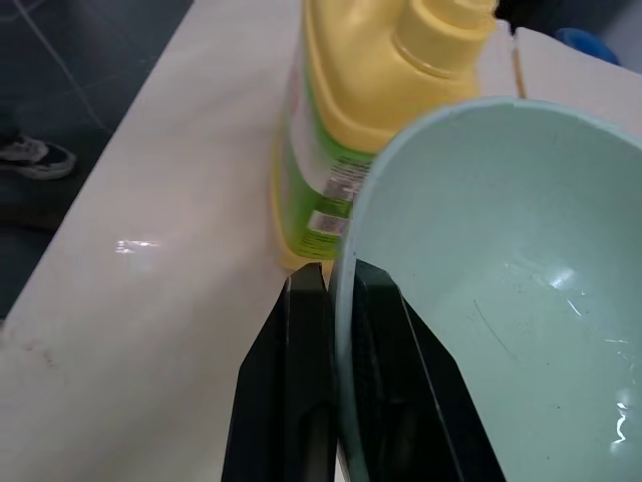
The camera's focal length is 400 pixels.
Tell me the distance from the viewpoint to the spot at pixel column 475, row 263. A rough figure will do.
5 inches

In this picture, how far from the camera is the spot at pixel column 140, row 119? A rough figure will do.
11 inches

Estimate how far from the lens the spot at pixel column 212, row 249 is. A rough figure will do.
10 inches

Along the viewing direction, how far away is the spot at pixel column 573, row 214? A rough figure will do.
5 inches

how far away is the spot at pixel column 513, row 394 from the camera in this shot
A rough figure will do.
5 inches

